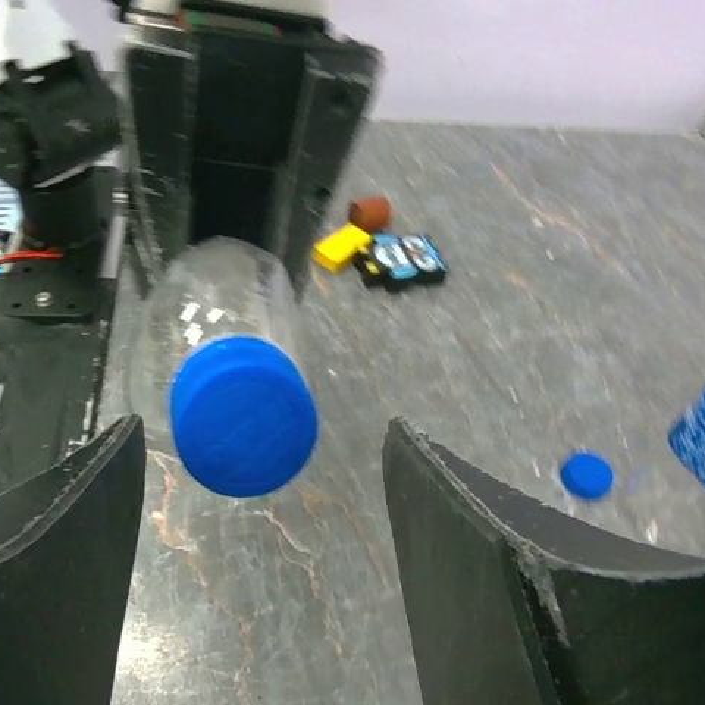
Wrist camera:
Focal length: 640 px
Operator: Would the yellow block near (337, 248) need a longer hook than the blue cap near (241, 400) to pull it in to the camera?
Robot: yes
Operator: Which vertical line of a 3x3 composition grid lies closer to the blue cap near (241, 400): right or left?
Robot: left
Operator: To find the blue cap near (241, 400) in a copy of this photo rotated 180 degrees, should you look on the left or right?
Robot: right
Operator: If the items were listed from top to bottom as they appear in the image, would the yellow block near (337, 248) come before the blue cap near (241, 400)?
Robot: yes
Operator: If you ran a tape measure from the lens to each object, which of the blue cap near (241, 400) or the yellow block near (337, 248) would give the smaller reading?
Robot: the blue cap
